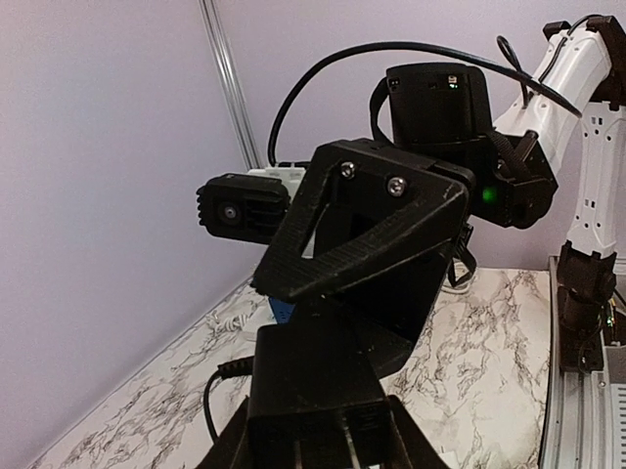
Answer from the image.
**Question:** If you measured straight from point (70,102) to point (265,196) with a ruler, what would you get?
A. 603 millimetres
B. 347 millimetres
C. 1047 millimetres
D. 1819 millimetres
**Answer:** A

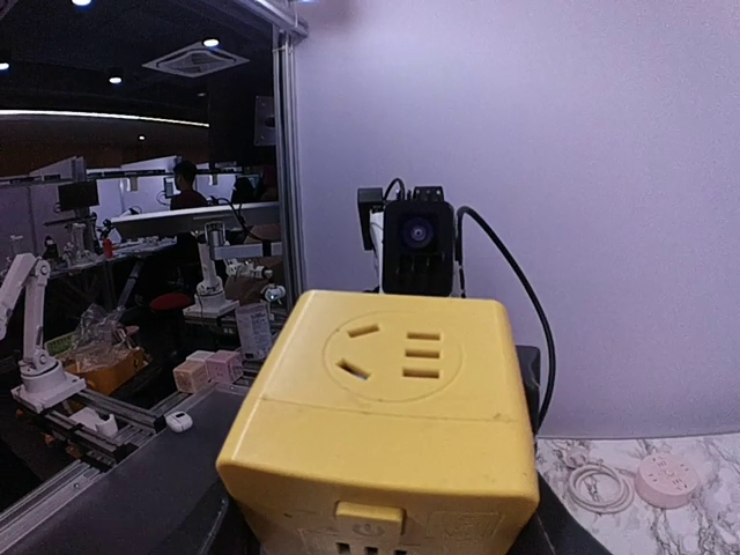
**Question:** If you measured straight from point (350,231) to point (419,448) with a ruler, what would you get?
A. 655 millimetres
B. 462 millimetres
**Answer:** A

